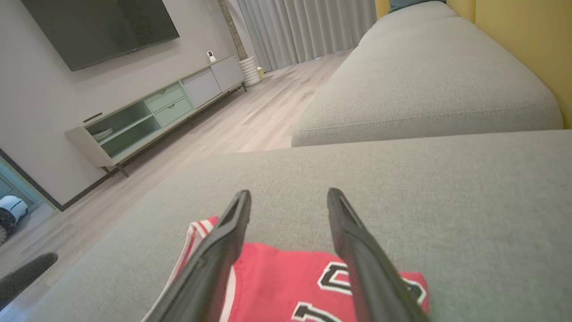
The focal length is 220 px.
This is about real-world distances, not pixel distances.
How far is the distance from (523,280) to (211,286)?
0.647 ft

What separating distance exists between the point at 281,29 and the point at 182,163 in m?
2.94

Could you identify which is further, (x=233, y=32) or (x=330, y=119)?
(x=233, y=32)

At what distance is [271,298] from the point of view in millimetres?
158

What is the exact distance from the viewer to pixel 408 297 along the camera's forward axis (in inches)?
2.27

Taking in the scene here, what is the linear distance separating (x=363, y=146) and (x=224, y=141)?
5.073ft

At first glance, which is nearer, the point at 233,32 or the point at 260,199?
the point at 260,199

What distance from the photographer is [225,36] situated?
10.264ft

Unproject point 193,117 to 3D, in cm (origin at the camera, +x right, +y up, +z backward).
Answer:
(-119.6, 79.4, -283.4)

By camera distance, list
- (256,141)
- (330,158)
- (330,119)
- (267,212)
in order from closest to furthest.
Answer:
(267,212) < (330,158) < (330,119) < (256,141)

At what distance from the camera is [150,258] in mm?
300

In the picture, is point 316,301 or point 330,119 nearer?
point 316,301

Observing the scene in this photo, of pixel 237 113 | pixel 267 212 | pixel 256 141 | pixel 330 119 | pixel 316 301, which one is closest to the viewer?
pixel 316 301

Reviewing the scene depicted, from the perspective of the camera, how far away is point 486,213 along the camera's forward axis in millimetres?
183

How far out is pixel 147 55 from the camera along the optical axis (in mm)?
2226

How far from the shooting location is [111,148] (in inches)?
73.38

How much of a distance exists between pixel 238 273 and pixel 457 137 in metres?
0.33

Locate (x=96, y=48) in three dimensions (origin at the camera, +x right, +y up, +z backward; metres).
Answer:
(-1.633, 1.124, -1.811)

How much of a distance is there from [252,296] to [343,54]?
136.18 inches

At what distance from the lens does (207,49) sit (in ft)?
9.37

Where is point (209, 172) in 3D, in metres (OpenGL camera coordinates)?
(-0.166, 0.013, -0.475)

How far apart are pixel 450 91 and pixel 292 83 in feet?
7.75

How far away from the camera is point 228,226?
0.279 ft
